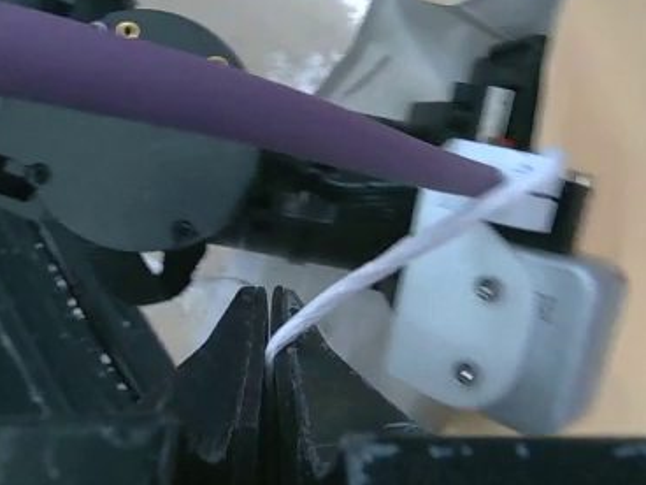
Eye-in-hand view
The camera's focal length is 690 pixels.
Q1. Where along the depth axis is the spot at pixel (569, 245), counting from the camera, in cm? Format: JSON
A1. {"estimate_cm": 15}

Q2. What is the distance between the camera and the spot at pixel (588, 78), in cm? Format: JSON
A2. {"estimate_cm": 20}

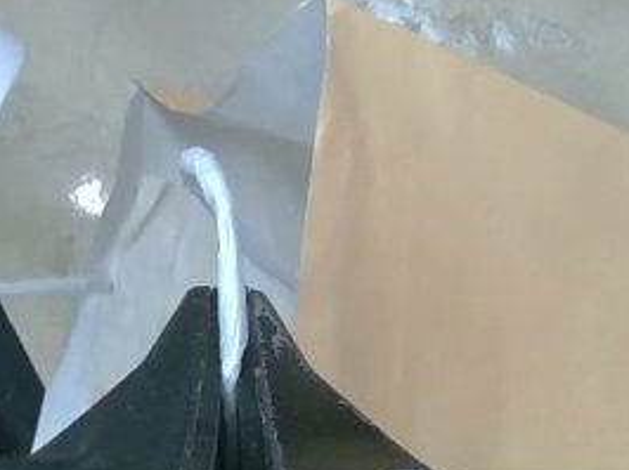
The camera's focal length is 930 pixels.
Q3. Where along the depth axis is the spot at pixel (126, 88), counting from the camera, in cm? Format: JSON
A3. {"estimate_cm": 54}

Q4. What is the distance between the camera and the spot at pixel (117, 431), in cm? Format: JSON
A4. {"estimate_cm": 9}

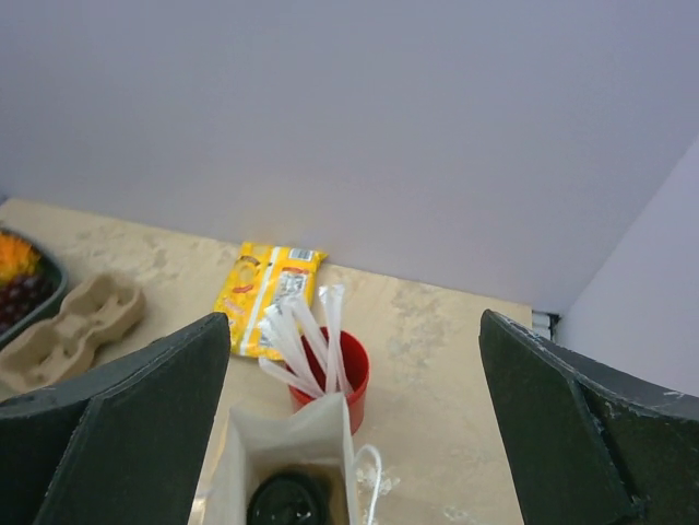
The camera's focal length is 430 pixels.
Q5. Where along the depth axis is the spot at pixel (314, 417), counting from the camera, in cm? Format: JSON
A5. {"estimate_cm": 40}

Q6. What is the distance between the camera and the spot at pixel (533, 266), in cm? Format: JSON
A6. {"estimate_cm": 72}

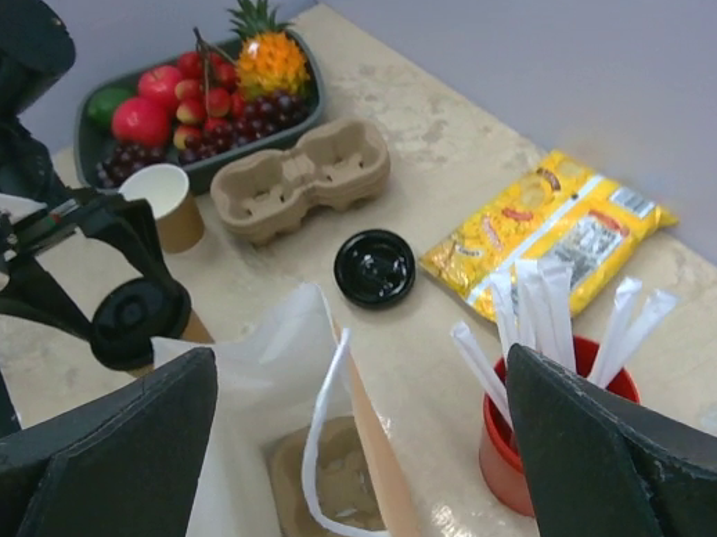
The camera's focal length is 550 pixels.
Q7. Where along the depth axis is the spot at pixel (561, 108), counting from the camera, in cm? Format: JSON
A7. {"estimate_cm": 64}

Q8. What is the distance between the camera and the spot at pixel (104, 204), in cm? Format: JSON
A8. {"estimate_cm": 34}

